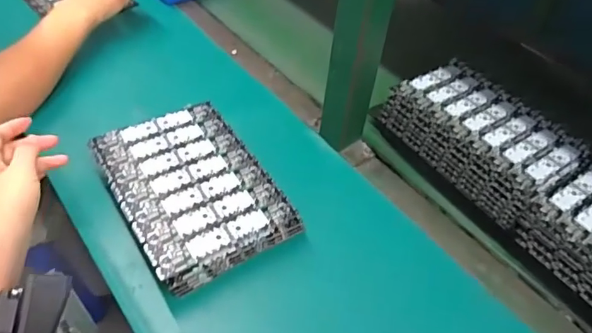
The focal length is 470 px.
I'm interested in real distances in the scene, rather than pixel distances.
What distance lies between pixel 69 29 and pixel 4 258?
38.9 centimetres

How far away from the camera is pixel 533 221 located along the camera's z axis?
47.8cm

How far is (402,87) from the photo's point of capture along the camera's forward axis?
596 mm

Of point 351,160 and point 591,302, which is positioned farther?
point 351,160

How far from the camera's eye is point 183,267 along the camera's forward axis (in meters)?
0.436

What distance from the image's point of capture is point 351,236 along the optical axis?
0.524 m

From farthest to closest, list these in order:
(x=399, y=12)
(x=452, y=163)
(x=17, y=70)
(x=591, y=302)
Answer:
(x=399, y=12) > (x=17, y=70) > (x=452, y=163) > (x=591, y=302)

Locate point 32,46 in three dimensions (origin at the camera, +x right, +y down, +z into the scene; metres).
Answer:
(-0.340, -0.154, 0.609)

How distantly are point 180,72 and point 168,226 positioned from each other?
0.996 ft

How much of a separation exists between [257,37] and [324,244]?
0.412 meters

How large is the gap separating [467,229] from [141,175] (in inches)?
14.86

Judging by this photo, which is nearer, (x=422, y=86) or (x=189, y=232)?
(x=189, y=232)

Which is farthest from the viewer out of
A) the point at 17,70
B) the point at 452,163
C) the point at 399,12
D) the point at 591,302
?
the point at 399,12

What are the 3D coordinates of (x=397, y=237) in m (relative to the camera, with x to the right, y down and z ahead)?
(0.111, 0.078, 0.516)

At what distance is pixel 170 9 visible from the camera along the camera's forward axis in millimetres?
823

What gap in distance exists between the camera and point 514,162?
0.514 m

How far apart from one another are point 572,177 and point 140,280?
47.1 centimetres

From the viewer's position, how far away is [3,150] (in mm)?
441

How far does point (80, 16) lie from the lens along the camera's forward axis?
0.667 meters

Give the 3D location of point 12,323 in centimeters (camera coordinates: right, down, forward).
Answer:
(-20.9, 11.6, 34.9)

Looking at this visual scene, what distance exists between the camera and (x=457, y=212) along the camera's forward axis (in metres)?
0.573

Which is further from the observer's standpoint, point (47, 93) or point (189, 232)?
point (47, 93)

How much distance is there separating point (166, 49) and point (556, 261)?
588mm
